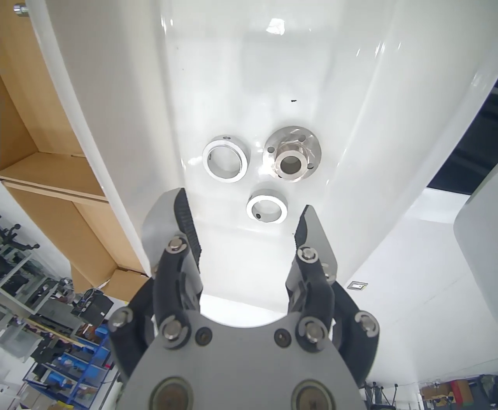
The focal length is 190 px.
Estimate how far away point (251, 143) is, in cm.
18.9
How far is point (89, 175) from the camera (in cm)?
21.3
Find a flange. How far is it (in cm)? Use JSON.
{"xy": [293, 151], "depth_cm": 16.1}
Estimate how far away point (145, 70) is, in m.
0.16
